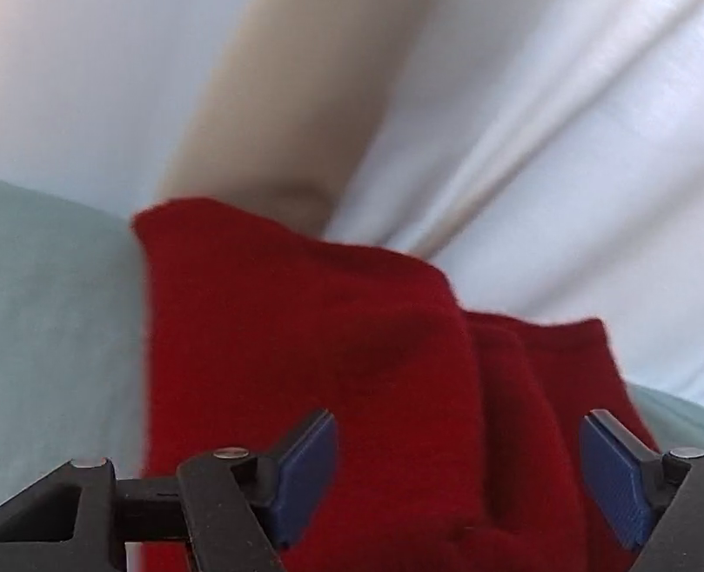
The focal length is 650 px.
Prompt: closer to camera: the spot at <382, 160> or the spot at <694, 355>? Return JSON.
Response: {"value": "spot at <382, 160>"}

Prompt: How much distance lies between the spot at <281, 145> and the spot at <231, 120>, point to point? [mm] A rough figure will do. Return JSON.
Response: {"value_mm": 31}

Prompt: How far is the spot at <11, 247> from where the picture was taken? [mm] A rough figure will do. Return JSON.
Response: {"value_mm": 349}

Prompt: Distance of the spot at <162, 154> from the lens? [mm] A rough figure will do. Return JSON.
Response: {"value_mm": 381}

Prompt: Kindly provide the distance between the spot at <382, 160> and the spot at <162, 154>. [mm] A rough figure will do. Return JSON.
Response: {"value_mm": 133}

